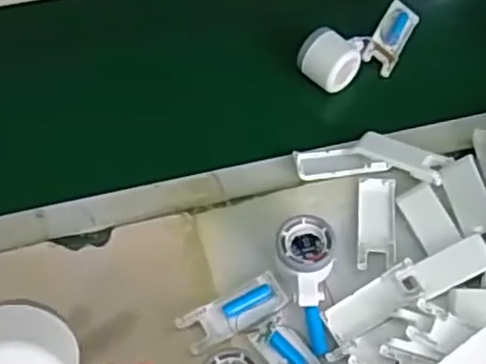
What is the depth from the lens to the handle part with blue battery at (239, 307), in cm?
68.8
